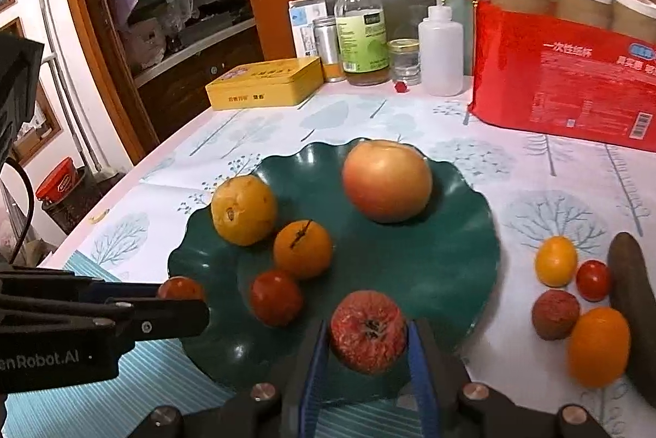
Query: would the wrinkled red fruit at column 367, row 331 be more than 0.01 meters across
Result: Yes
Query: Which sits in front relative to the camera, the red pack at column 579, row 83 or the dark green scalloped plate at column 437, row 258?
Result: The dark green scalloped plate sits closer.
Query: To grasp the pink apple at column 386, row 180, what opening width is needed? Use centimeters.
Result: Probably around 6 centimeters.
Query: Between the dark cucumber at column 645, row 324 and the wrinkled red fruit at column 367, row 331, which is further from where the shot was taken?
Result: That's the dark cucumber.
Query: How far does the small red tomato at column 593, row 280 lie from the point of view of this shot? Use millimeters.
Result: Depth: 185 millimeters.
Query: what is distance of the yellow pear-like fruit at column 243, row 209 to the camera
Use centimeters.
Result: Approximately 23 centimeters.
